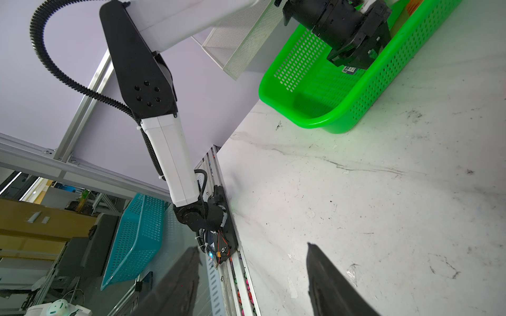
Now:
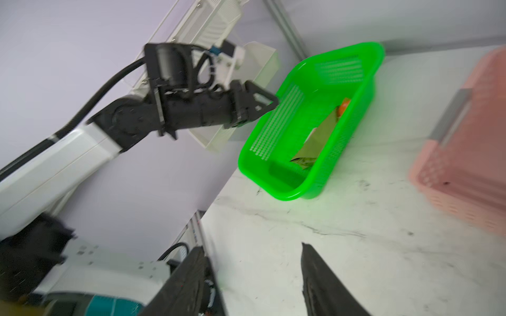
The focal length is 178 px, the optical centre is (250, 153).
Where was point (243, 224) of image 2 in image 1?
[259, 158]
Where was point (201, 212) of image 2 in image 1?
[217, 147]
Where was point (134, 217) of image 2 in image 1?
hidden
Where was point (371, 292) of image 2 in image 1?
[399, 229]
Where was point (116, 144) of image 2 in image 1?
moved
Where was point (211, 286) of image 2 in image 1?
[223, 210]
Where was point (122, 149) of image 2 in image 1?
moved
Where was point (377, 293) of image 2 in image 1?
[406, 230]
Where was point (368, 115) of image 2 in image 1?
[442, 26]
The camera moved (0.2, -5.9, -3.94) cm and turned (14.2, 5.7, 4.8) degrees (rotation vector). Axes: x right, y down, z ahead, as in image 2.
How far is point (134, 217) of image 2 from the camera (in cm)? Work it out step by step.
Same point in image 1: hidden, so can't triangulate
Depth ≈ 63.8 cm
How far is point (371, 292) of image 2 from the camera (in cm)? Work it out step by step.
Same point in image 1: (399, 229)
Lens distortion: small, but non-square pixels can throw off triangulation
Depth ≈ 26.3 cm
